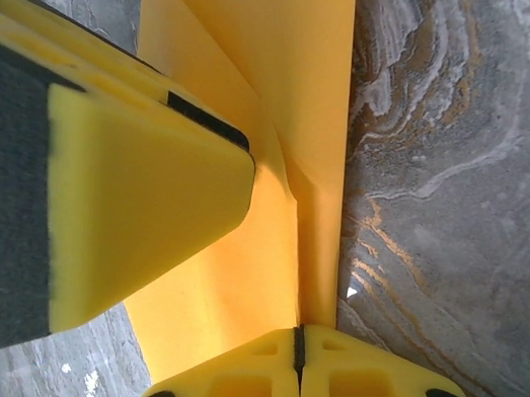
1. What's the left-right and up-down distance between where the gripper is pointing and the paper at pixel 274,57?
The lateral and vertical move bringing the gripper in line with the paper at pixel 274,57 is 0.6 centimetres left and 6.2 centimetres up.
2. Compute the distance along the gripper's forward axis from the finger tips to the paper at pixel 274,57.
The gripper's remaining advance to be level with the paper at pixel 274,57 is 3.0 centimetres.
